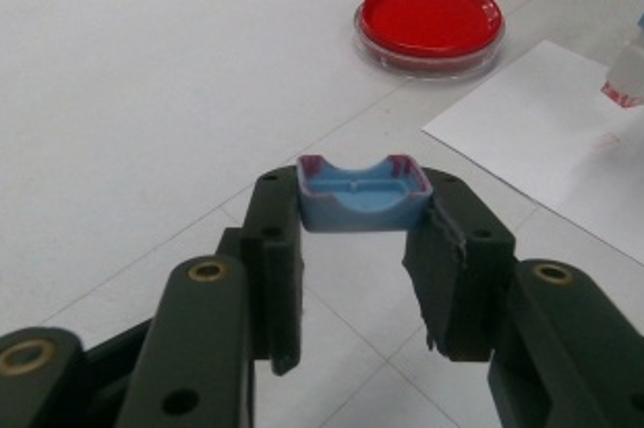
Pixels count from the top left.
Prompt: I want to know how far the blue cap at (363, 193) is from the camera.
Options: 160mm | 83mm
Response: 83mm

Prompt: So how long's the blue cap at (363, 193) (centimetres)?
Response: 2.3cm.

